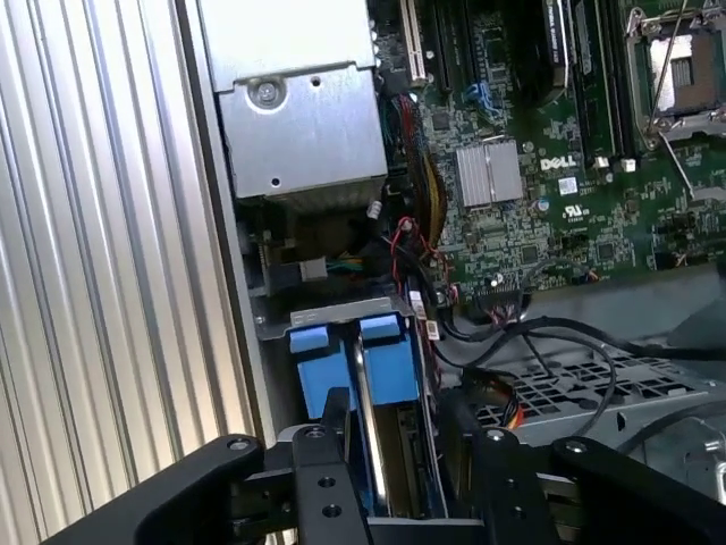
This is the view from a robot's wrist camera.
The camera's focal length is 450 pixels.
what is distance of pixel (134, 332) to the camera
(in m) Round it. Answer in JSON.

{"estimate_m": 0.35}

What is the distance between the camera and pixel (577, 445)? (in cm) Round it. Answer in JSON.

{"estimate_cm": 11}

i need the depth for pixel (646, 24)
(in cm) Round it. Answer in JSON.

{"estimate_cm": 32}

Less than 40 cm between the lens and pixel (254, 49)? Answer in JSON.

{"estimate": true}

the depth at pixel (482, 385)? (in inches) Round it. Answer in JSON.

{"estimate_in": 8}

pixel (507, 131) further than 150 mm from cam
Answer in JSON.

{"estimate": true}

